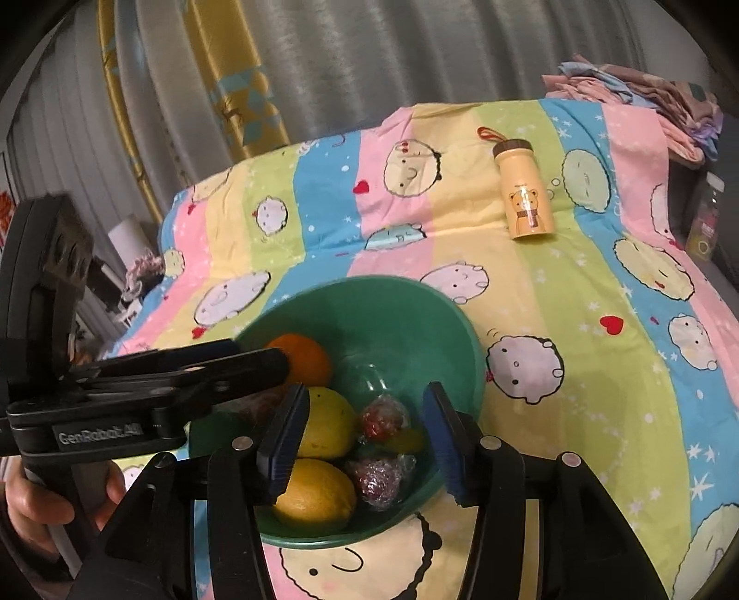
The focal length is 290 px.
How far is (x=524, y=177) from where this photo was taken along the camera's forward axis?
0.995 feet

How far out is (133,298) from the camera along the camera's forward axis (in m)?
0.635

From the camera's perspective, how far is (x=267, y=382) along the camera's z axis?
0.404ft

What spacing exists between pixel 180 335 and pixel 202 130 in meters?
0.858

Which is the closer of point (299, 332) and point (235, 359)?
point (235, 359)

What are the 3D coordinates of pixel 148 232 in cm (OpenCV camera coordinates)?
(-105.3, -40.0, 102.7)

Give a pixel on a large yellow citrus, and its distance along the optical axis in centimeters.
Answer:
(328, 425), 17.4 centimeters

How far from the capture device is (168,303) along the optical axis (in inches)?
21.39

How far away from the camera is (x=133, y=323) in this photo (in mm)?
514

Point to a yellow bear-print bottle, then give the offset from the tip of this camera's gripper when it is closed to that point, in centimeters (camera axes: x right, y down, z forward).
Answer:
[524, 194], offset (20.4, -19.5, 17.7)

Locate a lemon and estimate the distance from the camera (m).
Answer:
(319, 494), 0.137 m

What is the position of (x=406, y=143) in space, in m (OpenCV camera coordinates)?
(0.060, -0.263, 0.377)

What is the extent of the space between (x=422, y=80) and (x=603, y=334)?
843mm

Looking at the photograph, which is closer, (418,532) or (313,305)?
(418,532)

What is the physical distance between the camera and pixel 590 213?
13.21 inches

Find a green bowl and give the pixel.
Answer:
(370, 283)

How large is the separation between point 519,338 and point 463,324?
0.109 m

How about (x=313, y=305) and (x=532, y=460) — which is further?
(x=313, y=305)

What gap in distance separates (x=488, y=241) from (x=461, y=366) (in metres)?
0.262

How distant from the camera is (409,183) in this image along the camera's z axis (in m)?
0.402

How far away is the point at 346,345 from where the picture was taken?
26.5cm
